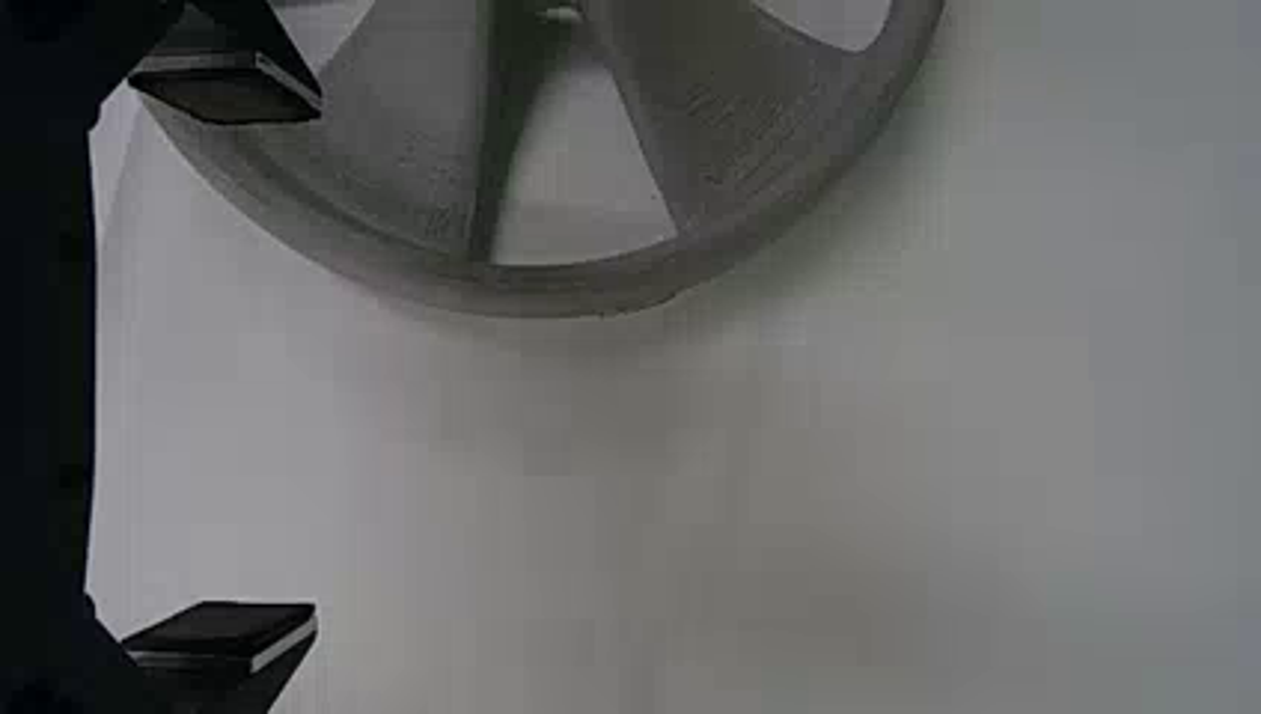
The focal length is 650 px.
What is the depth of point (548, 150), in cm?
24.7
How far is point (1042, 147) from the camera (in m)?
0.26
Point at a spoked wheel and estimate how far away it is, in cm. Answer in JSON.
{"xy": [759, 105], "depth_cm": 23.3}
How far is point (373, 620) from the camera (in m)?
0.24
